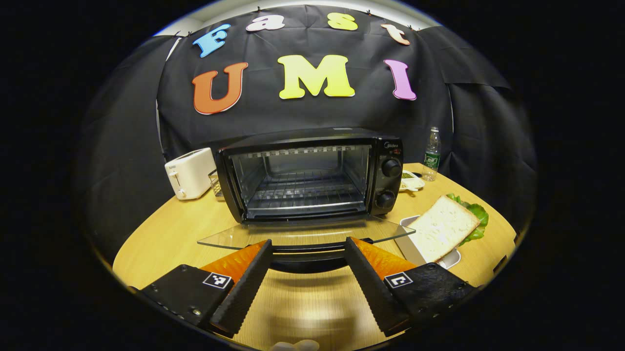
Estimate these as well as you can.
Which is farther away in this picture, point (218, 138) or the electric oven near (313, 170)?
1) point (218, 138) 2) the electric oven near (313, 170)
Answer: 1)
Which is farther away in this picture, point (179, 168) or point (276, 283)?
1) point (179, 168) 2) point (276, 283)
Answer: 1)
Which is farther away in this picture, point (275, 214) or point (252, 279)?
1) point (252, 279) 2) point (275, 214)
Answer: 2)
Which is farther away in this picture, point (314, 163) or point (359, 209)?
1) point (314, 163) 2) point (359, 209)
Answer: 1)
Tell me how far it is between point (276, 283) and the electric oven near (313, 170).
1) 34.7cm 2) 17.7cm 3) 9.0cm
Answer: 1)
